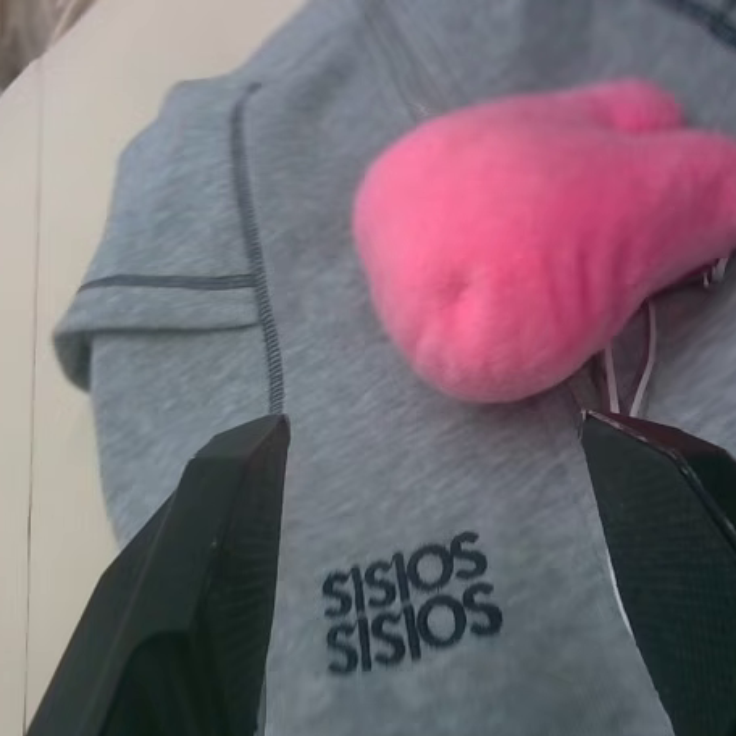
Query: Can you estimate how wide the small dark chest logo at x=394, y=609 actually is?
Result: 0.9 in
